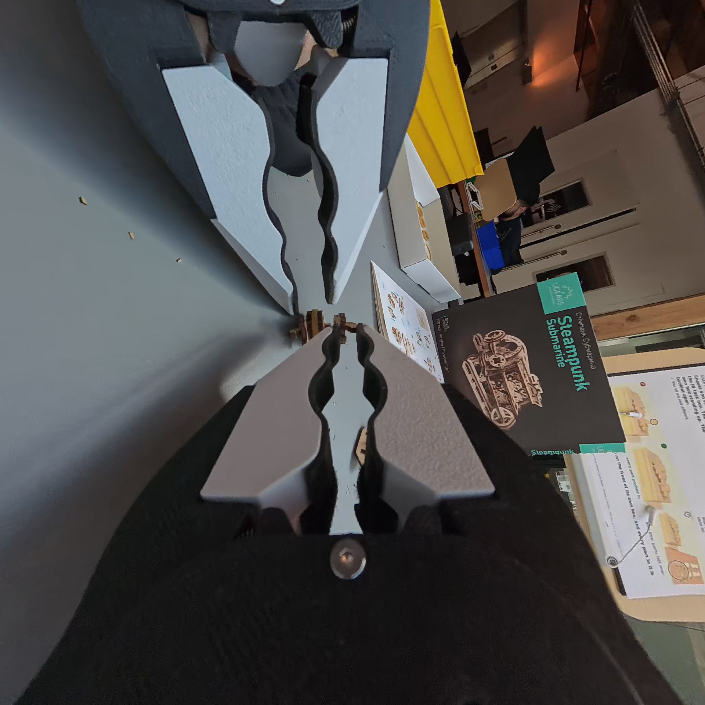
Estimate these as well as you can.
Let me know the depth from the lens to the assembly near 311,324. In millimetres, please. About 162 millimeters.
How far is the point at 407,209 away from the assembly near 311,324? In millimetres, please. 257 millimeters
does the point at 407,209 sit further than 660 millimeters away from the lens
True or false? false
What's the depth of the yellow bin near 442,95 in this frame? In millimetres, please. About 350 millimeters from the camera.
